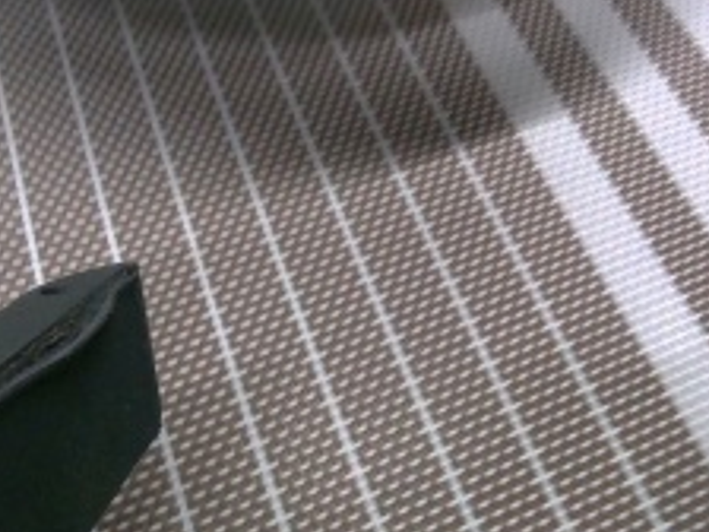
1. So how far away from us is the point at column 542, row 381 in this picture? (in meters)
0.107 meters.
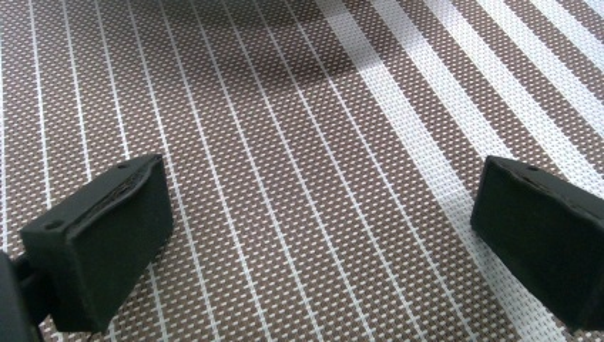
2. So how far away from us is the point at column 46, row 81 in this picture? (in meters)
0.115 meters.
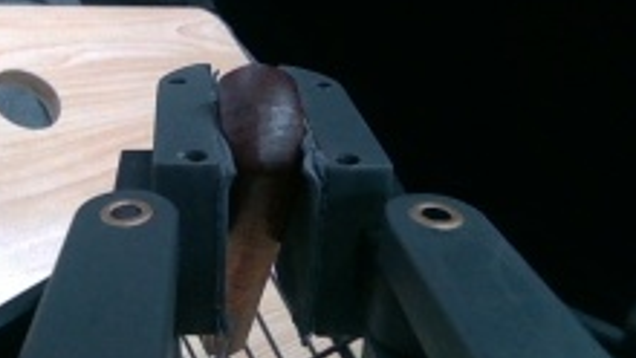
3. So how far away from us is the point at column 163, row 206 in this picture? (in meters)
0.075 meters.
